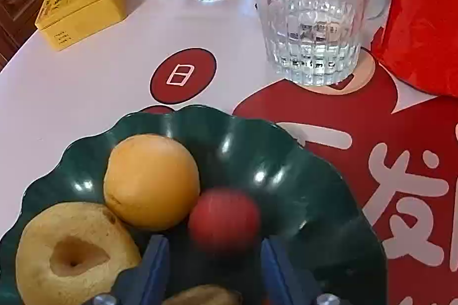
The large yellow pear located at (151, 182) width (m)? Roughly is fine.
Around 0.05 meters, I'd say.

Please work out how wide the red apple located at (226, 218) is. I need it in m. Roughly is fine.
I'd estimate 0.04 meters.

